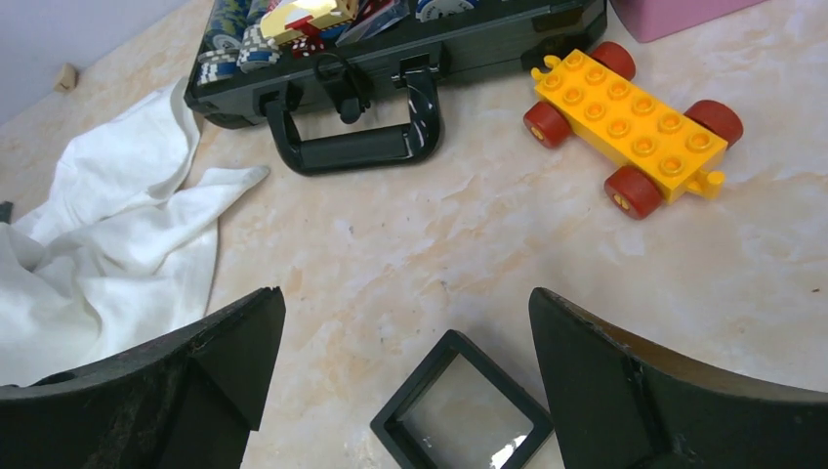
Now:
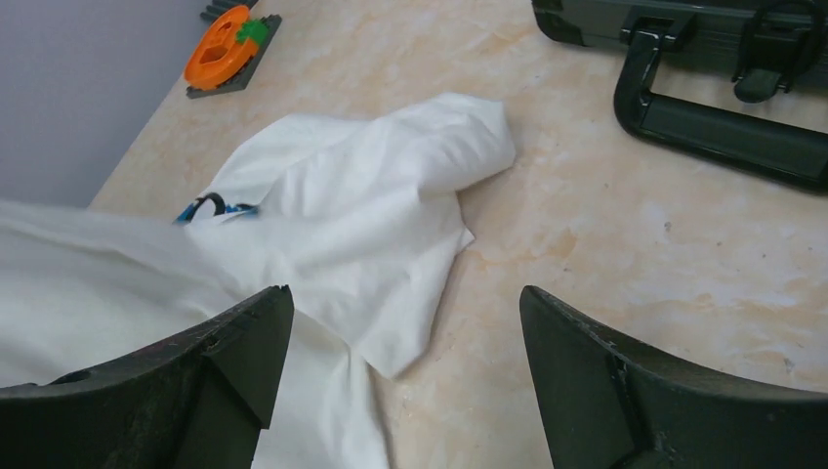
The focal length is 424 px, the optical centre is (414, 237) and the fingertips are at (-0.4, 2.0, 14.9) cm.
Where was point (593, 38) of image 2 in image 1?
[254, 118]
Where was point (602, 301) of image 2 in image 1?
[333, 308]
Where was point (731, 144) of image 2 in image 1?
[357, 154]
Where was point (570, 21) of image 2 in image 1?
[230, 112]
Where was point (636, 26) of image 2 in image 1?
[262, 102]
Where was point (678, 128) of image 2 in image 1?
[324, 158]
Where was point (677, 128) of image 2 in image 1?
[324, 159]
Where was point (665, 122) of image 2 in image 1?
[317, 158]
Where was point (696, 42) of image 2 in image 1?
[305, 97]
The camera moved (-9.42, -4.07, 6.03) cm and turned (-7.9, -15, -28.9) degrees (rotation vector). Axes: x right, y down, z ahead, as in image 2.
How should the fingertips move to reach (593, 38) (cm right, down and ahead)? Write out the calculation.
Match in image 1: (254, 118)
Lens distortion: small
With the camera's turn undone = (254, 118) rotated by (7.9, 15, 28.9) degrees = (453, 23)
Parallax in x = 453 - 593 = -140 px
Pixels from centre = 453 - 414 = 39 px
Depth = (focal length · move right - pixels from centre · move ahead) / parallax = (424 · (-9.42) - 39 · 6.03) / (-140) = (-3994.08 - 235.17) / (-140) = -4229.25 / (-140) = 30.2 cm
Right of the camera ≈ 12.9 cm
Down from the camera ≈ -14.3 cm
Offset = (right, down, depth) - fingertips = (12.9, -14.3, 30.2) - (-0.4, 2.0, 14.9) = (13.3, -16.3, 15.3) cm
Between the fingers? no
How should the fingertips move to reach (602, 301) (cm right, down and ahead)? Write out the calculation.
Match in image 1: (333, 308)
Lens distortion: small
With the camera's turn undone = (333, 308) rotated by (7.9, 15, 28.9) degrees = (432, 231)
Parallax in x = 432 - 602 = -170 px
Pixels from centre = 432 - 414 = 18 px
Depth = (focal length · move right - pixels from centre · move ahead) / parallax = (424 · (-9.42) - 18 · 6.03) / (-170) = (-3994.08 - 108.54) / (-170) = -4102.62 / (-170) = 24.1 cm
Right of the camera = (x - centre x) · depth / focal length = (602 - 414) · 24.1 / 424 = 10.7 cm
Down from the camera = (y - centre y) · depth / focal length = (301 - 237) · 24.1 / 424 = 3.6 cm
Offset = (right, down, depth) - fingertips = (10.7, 3.6, 24.1) - (-0.4, 2.0, 14.9) = (11.1, 1.6, 9.2) cm
Between the fingers? no
